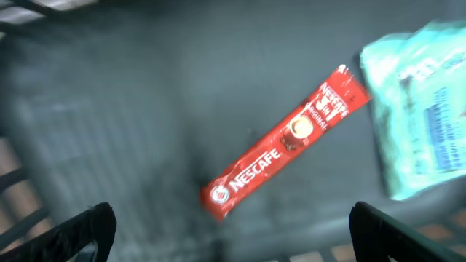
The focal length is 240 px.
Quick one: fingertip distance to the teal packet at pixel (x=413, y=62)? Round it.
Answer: It's 7 inches.
